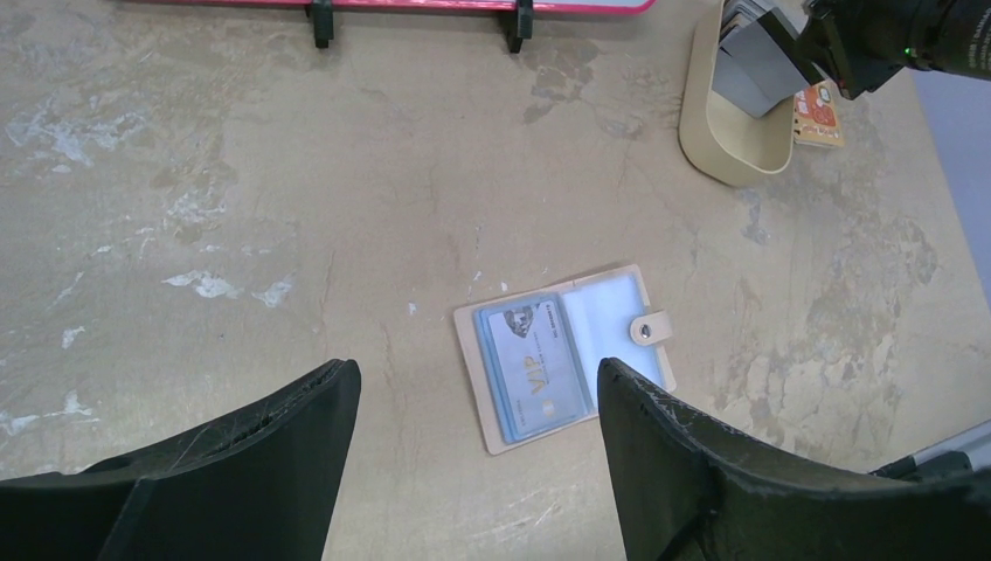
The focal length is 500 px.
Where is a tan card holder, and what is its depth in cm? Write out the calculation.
Location: (611, 319)
Edge pixels: (471, 382), (670, 332)
Size in the image = sqrt((670 - 471)**2 + (382 - 332)**2) = 205 px
True size ~ 15.7 cm
Distance from the camera = focal length * true size / size in the image = 500 * 15.7 / 205 = 38.3 cm
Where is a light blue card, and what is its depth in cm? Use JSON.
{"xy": [532, 368], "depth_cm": 36.1}
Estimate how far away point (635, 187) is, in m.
0.438
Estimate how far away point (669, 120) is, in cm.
46.9
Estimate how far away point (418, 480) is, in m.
0.326
